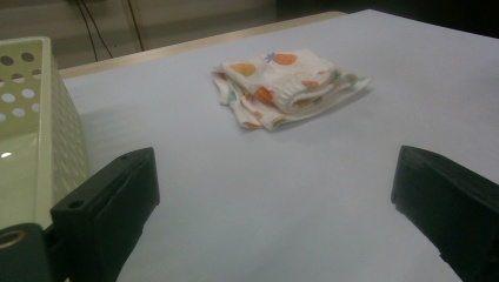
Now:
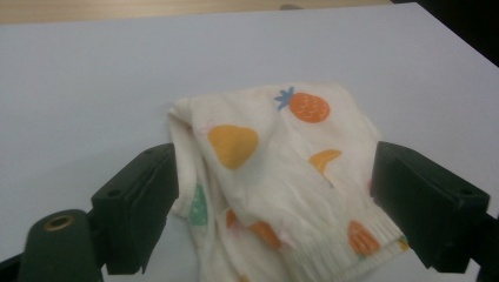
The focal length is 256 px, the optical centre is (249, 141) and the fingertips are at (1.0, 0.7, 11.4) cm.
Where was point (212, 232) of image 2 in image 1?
[239, 102]
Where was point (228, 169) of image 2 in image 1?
[242, 75]
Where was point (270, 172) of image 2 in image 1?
[264, 78]
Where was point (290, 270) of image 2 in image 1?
[277, 103]
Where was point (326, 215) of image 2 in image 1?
[290, 80]
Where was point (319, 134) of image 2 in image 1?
[292, 68]
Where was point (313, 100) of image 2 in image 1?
[286, 55]
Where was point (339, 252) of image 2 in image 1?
[296, 86]
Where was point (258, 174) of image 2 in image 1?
[258, 78]
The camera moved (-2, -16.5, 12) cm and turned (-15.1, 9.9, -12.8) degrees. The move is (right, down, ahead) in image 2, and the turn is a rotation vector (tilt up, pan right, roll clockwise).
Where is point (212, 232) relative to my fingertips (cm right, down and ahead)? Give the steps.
Match in image 1: (239, 102)
Lens distortion: small
With the camera's turn undone = (239, 102) rotated by (15.1, -9.9, 12.8) degrees = (209, 20)
Parallax in y = 20 − 232 = -212 px
Pixels from centre = 20 − 141 = -121 px
Depth = (focal length × move down − pixels from centre × move ahead) ÷ parallax = (256 × (-16.5) − (-121) × 12) ÷ (-212) = (-4224 − (-1452)) ÷ (-212) = -2772 ÷ (-212) = 13.1 cm
Right of the camera = (x − centre x) × depth ÷ focal length = (212 − 249) × 13.1 ÷ 256 = -1.9 cm
Down from the camera = (y − centre y) × depth ÷ focal length = (232 − 141) × 13.1 ÷ 256 = 4.7 cm
Offset = (right, down, depth) − fingertips = (-1.9, 4.7, 13.1) − (1.0, 0.7, 11.4) = (-2.9, 4.0, 1.7) cm
Between the fingers? no
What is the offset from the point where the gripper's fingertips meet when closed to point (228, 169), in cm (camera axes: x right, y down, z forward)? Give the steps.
Match in image 1: (242, 75)
Lens distortion: small
With the camera's turn undone = (242, 75) rotated by (15.1, -9.9, 12.8) degrees = (219, -11)
Parallax in y = -11 − 169 = -180 px
Pixels from centre = -11 − 141 = -152 px
Depth = (focal length × move down − pixels from centre × move ahead) ÷ parallax = (256 × (-16.5) − (-152) × 12) ÷ (-180) = (-4224 − (-1824)) ÷ (-180) = -2400 ÷ (-180) = 13.3 cm
Right of the camera = (x − centre x) × depth ÷ focal length = (228 − 249) × 13.3 ÷ 256 = -1.1 cm
Down from the camera = (y − centre y) × depth ÷ focal length = (169 − 141) × 13.3 ÷ 256 = 1.5 cm
Offset = (right, down, depth) − fingertips = (-1.1, 1.5, 13.3) − (1.0, 0.7, 11.4) = (-2.1, 0.8, 1.9) cm
Between the fingers? no
